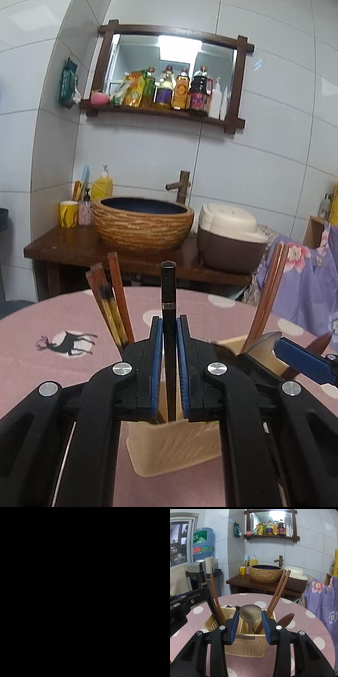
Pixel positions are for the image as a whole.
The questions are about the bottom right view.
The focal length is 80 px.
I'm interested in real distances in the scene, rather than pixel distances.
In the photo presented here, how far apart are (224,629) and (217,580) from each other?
0.969 m

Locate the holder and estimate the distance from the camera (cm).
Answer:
(247,644), 14.0 cm

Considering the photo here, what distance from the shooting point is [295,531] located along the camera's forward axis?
0.681 m

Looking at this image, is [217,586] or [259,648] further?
[217,586]

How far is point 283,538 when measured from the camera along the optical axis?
813mm

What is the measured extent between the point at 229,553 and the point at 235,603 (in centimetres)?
62.3

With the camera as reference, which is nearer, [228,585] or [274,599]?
[274,599]

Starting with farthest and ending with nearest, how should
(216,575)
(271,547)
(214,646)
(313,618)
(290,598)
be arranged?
(271,547), (216,575), (290,598), (313,618), (214,646)

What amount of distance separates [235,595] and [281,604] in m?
0.319

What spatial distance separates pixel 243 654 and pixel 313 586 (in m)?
0.718

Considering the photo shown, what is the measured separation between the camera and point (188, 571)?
2.295 ft

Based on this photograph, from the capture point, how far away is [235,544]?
84.1 centimetres

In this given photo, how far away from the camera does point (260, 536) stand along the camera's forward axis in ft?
2.770

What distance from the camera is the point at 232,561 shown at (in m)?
0.875

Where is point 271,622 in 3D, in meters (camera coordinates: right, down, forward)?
(0.022, 0.037, 0.092)

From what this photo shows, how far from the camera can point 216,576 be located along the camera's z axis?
765 millimetres

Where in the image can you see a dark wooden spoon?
[287,619]

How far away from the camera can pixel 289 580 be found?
0.584m

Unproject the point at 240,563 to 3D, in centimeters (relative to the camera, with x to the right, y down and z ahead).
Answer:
(-18.6, -40.5, 105.1)
